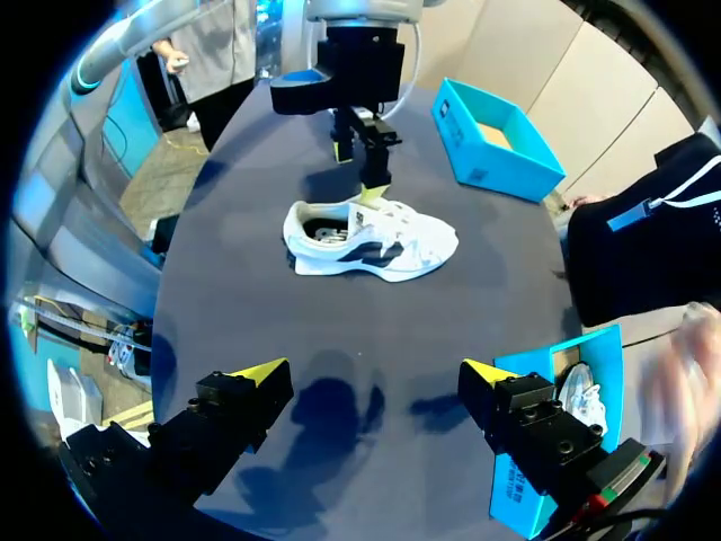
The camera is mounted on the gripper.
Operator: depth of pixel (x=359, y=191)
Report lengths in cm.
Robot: 46.4 centimeters.
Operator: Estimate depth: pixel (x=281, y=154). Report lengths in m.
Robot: 0.473 meters.
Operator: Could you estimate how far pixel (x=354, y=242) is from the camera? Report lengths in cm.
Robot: 31.6 centimeters.
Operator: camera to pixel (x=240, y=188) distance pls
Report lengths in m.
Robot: 0.424 meters.
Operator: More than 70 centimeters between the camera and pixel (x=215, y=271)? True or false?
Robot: False.
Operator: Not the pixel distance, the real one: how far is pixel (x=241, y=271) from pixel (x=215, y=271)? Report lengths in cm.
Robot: 5.5 centimeters.
